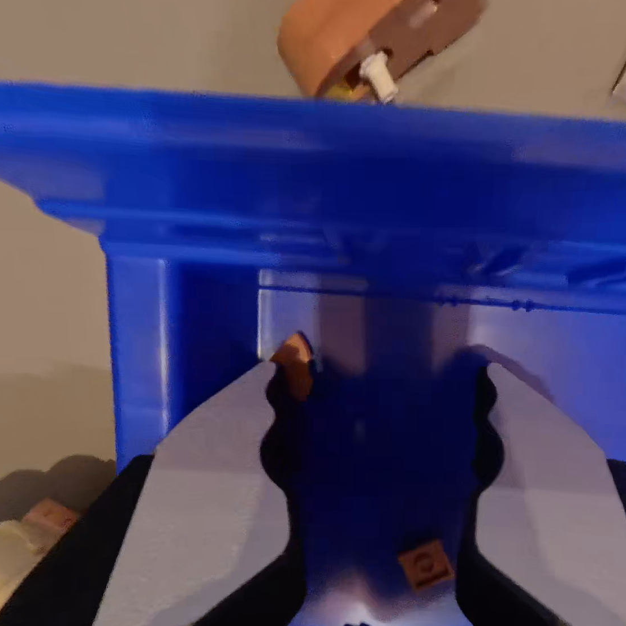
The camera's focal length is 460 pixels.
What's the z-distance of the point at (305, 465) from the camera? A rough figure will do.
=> 15 cm
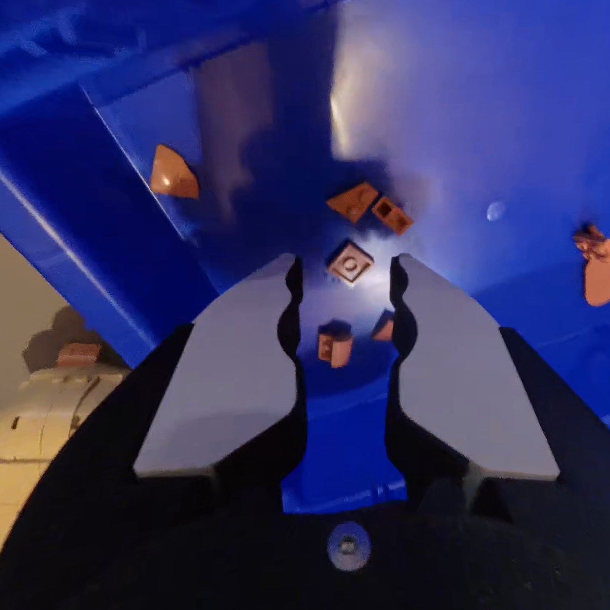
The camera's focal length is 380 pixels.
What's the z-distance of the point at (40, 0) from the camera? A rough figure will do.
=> 5 cm
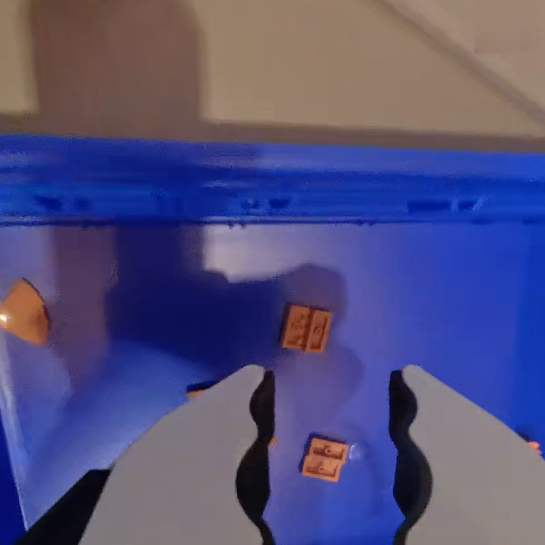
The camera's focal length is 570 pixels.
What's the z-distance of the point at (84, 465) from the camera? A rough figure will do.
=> 21 cm
